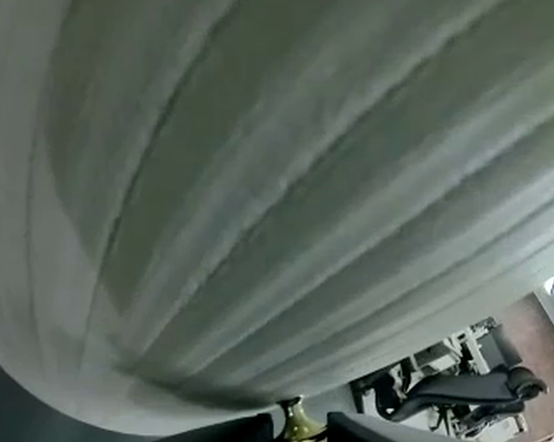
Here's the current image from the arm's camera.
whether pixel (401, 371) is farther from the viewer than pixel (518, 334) No
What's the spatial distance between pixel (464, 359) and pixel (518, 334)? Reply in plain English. My estimate is 231.6 cm.
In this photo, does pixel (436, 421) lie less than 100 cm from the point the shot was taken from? No
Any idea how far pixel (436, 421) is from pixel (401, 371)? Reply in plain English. Around 185.3 cm, point to point.
